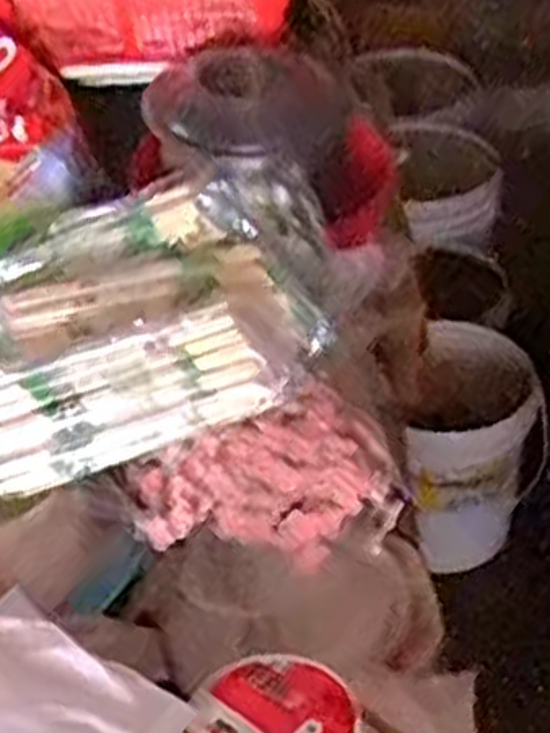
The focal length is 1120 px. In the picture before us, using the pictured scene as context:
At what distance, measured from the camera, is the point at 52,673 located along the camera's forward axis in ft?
2.140

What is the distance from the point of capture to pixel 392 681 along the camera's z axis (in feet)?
2.573

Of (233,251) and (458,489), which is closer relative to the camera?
(233,251)

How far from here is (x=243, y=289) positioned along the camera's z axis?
2.728ft

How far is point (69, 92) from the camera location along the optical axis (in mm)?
1124

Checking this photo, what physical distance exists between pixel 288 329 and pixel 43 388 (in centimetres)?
17.5

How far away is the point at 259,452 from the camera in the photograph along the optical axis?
77.4 centimetres

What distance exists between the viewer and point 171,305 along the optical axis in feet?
2.751

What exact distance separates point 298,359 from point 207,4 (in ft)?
1.337

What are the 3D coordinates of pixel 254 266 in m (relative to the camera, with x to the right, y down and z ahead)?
(-0.013, -0.071, 0.842)

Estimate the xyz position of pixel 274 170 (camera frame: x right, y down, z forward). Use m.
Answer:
(0.002, -0.157, 0.953)

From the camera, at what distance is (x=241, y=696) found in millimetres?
650

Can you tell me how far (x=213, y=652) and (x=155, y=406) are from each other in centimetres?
19.4

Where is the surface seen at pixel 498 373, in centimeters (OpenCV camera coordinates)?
(36.4, 1.3, 181.0)

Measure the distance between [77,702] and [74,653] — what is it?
29mm

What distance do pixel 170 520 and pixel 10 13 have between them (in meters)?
0.509

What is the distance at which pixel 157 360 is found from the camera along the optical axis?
30.43 inches

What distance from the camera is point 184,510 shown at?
755mm

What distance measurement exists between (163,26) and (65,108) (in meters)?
0.116
